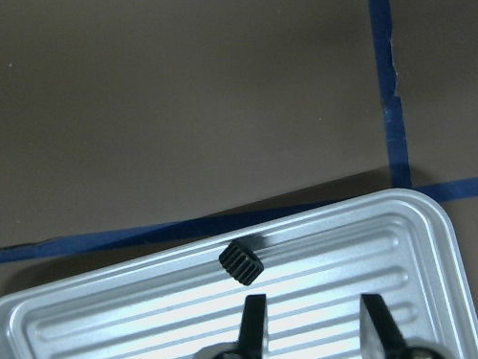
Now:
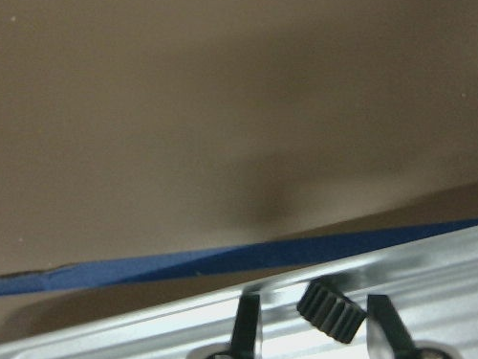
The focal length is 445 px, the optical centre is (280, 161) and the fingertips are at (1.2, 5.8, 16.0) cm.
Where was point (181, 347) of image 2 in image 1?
[137, 294]
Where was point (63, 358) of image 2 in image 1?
[52, 305]
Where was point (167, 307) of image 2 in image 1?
[129, 264]
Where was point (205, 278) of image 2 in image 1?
[151, 244]
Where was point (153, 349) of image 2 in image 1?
[118, 297]
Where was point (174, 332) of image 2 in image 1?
[133, 283]
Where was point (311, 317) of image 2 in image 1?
[227, 267]
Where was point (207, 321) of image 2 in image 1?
[156, 274]
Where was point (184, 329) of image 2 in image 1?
[140, 281]
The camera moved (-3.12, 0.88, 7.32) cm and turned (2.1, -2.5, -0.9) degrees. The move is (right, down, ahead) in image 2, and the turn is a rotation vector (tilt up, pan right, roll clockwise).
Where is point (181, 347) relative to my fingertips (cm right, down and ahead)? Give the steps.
Match in image 1: (137, 294)
Lens distortion: small
Corrected for the turn = (137, 294) rotated by (-2.1, 2.5, 0.9) degrees = (154, 308)
Parallax in y = 308 - 347 = -39 px
Pixels from centre = 308 - 161 = 147 px
Depth = (focal length * move down - pixels from centre * move ahead) / parallax = (445 * 0.88 - 147 * 7.32) / (-39) = (391.6 - 1076.04) / (-39) = -684.44 / (-39) = 17.5 cm
Right of the camera = (x - centre x) * depth / focal length = (181 - 280) * 17.5 / 445 = -3.9 cm
Down from the camera = (y - centre y) * depth / focal length = (347 - 161) * 17.5 / 445 = 7.3 cm
Offset = (right, down, depth) - fingertips = (-3.9, 7.3, 17.5) - (1.2, 5.8, 16.0) = (-5.1, 1.5, 1.5) cm
Between the fingers? no
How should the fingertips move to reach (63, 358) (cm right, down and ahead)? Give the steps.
Match in image 1: (52, 305)
Lens distortion: small
Corrected for the turn = (52, 305) rotated by (-2.1, 2.5, 0.9) degrees = (71, 317)
Parallax in y = 317 - 358 = -41 px
Pixels from centre = 317 - 161 = 156 px
Depth = (focal length * move down - pixels from centre * move ahead) / parallax = (445 * 0.88 - 156 * 7.32) / (-41) = (391.6 - 1141.92) / (-41) = -750.32 / (-41) = 18.3 cm
Right of the camera = (x - centre x) * depth / focal length = (63 - 280) * 18.3 / 445 = -8.9 cm
Down from the camera = (y - centre y) * depth / focal length = (358 - 161) * 18.3 / 445 = 8.1 cm
Offset = (right, down, depth) - fingertips = (-8.9, 8.1, 18.3) - (1.2, 5.8, 16.0) = (-10.1, 2.3, 2.3) cm
Between the fingers? no
